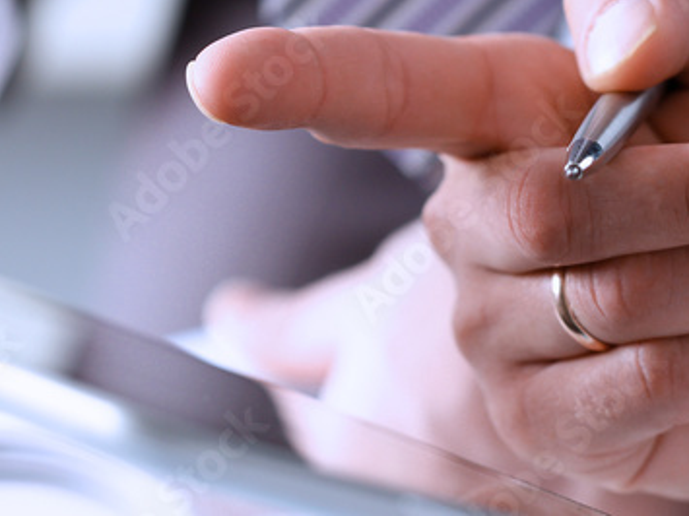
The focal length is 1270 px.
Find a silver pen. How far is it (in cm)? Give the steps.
Pixel: (608, 129)
Edges: (563, 175), (670, 82)
Span in the image = √((670 − 563)² + (175 − 82)²) = 142 px
Actual span ≈ 2.6 cm
Depth = focal length × actual span / span in the image = 1270 × 2.6 / 142 = 23.3 cm
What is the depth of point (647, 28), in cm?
24.6
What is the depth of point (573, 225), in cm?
24.1
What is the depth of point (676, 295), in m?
0.25
